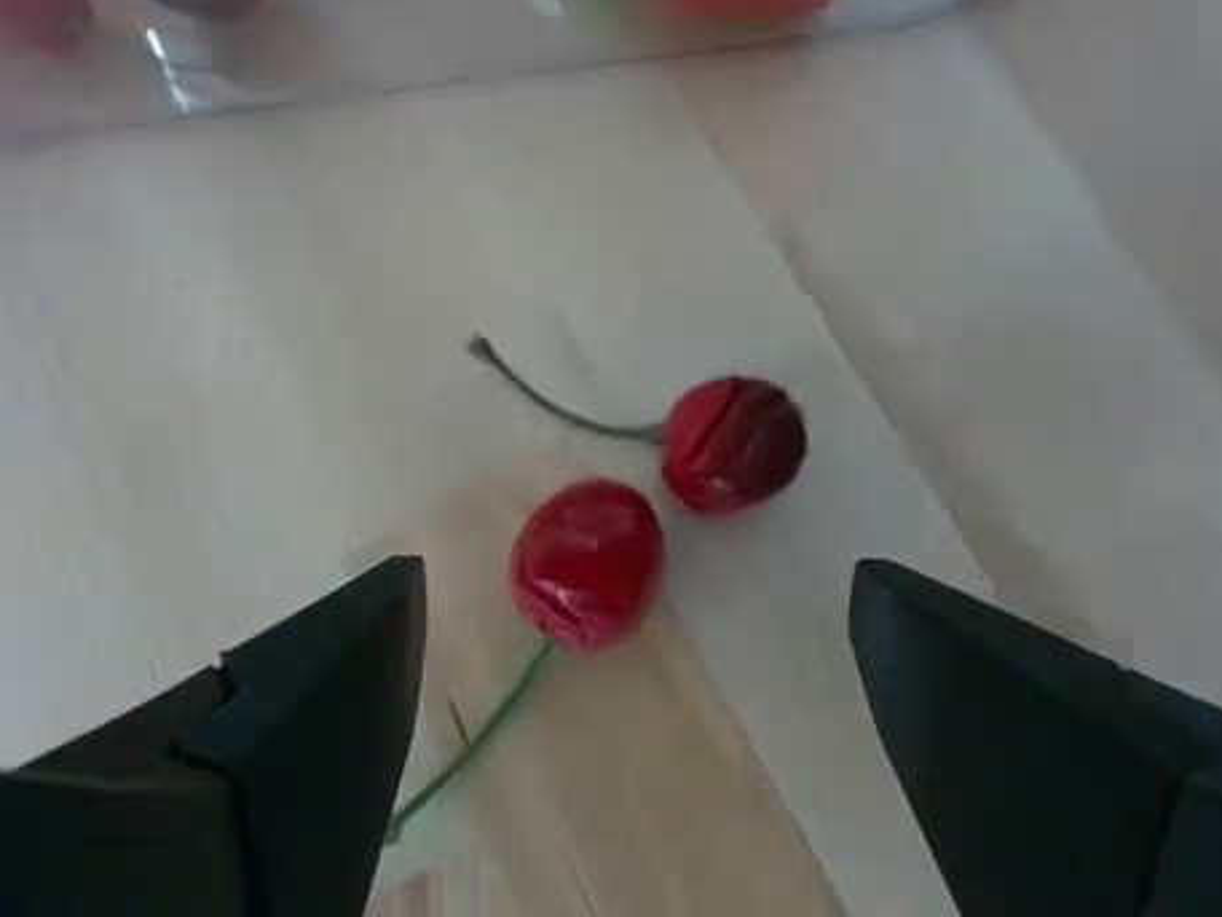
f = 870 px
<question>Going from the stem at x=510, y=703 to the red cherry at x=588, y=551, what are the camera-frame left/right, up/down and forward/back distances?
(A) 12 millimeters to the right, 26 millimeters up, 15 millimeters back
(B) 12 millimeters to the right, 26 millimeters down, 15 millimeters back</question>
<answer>(A) 12 millimeters to the right, 26 millimeters up, 15 millimeters back</answer>
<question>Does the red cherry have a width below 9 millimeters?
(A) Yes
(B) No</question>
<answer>(B) No</answer>
